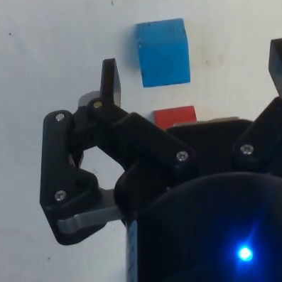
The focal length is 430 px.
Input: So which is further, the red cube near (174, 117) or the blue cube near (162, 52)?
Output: Probably the red cube.
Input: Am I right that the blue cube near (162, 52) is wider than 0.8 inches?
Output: Yes.
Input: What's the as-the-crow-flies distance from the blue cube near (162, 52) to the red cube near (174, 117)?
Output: Looks like 11.5 centimeters.
